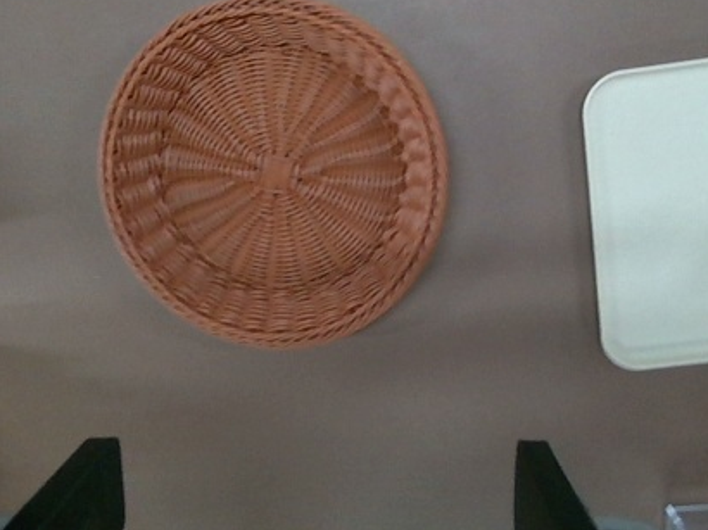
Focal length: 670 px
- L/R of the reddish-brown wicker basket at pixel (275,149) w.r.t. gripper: Left.
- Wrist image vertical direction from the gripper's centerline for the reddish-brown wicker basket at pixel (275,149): Up.
